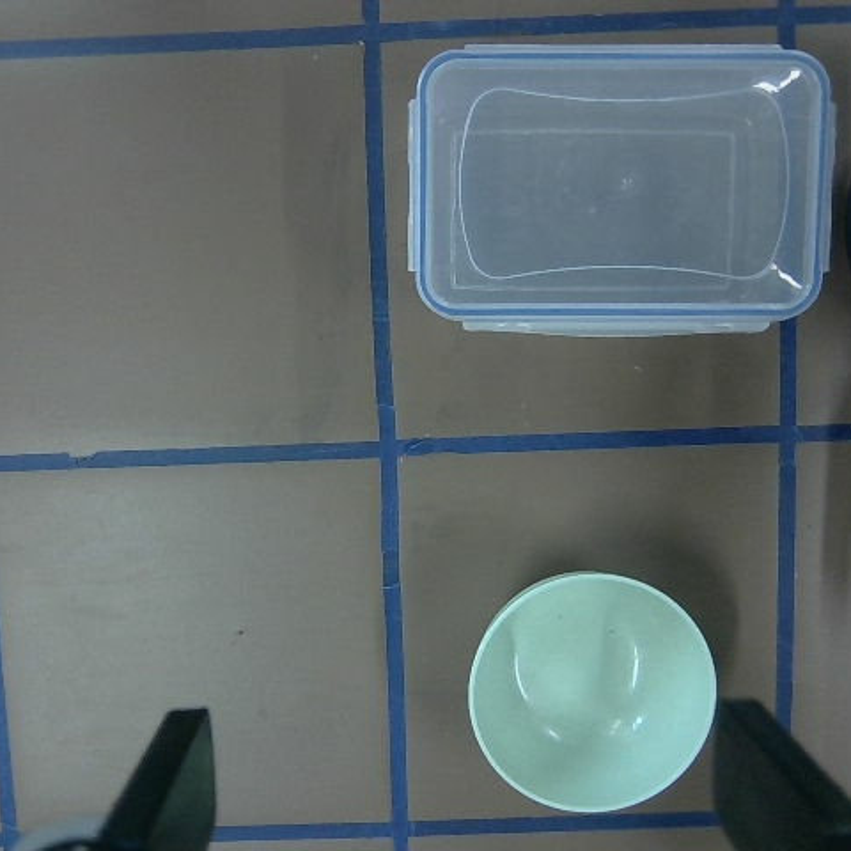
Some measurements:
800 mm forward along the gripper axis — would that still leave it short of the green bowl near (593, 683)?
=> no
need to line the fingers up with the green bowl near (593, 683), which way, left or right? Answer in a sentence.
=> With the gripper as reference, the green bowl near (593, 683) sits to the right.
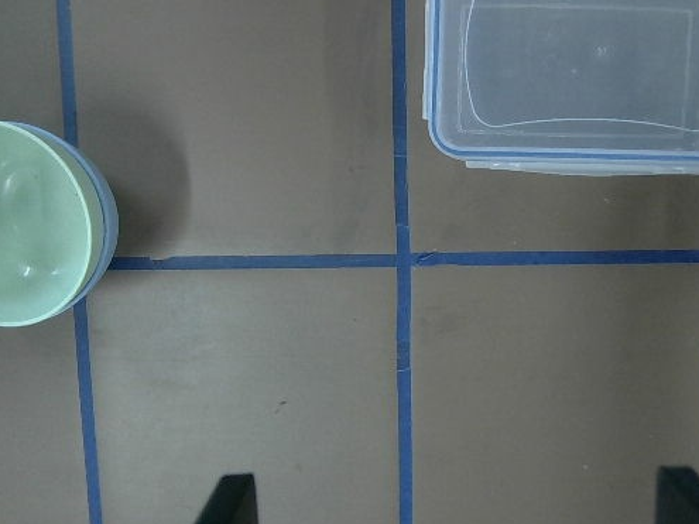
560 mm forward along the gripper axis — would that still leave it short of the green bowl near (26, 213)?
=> no
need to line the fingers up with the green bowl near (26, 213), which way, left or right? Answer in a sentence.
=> With the gripper as reference, the green bowl near (26, 213) sits to the left.
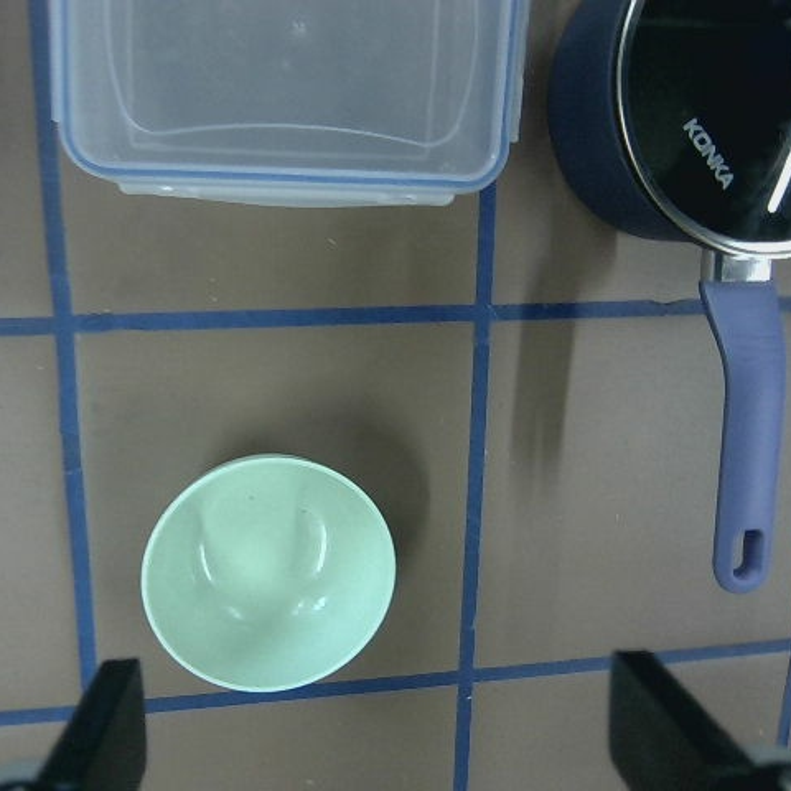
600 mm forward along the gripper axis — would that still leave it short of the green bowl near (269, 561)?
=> no
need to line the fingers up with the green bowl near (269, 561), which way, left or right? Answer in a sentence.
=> With the gripper as reference, the green bowl near (269, 561) sits to the left.
